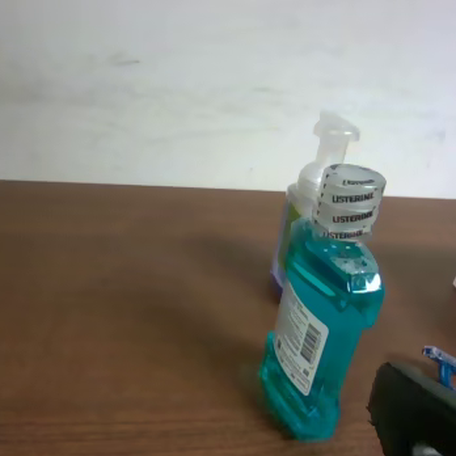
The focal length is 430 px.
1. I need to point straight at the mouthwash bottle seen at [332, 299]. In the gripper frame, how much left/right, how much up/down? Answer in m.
Right by 0.085 metres and down by 0.057 metres.
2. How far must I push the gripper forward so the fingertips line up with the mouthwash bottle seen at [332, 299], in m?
0.118 metres.
